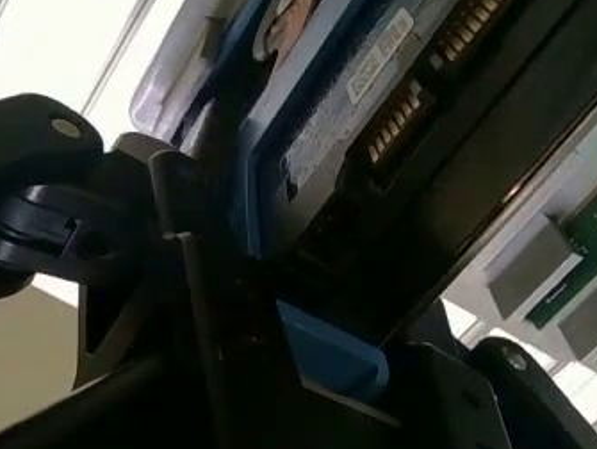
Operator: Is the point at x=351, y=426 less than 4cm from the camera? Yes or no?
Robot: No
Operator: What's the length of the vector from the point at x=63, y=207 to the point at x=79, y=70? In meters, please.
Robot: Roughly 0.155m in a straight line.
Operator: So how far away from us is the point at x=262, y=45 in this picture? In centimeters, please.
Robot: Its depth is about 18.1cm.
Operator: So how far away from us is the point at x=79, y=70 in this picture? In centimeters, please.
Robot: 24.2cm from the camera.
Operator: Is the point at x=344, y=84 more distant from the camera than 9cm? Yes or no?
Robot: Yes
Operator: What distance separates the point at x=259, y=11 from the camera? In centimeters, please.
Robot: It's roughly 19.5cm from the lens.
